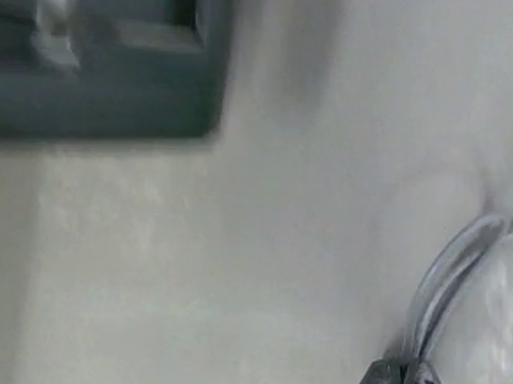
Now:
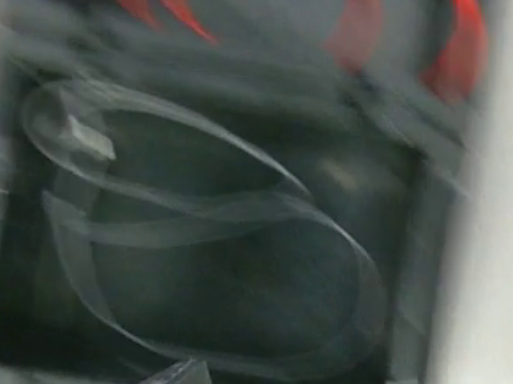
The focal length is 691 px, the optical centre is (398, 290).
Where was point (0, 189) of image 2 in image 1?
out of view
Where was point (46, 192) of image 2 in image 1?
out of view
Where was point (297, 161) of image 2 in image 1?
out of view
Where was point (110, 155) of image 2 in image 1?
out of view
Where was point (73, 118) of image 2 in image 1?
out of view
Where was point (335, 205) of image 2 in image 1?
out of view
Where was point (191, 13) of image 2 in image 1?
out of view
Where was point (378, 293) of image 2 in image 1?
out of view
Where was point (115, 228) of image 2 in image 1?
out of view
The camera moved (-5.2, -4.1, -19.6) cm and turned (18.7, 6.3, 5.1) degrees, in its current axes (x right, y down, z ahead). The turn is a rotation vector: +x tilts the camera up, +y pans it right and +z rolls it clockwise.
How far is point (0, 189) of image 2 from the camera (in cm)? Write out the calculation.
Same point in image 1: out of view, so can't triangulate
Depth by eye ≈ 23.4 cm
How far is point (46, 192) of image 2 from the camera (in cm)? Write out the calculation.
Same point in image 1: out of view, so can't triangulate
Depth by eye ≈ 28.1 cm
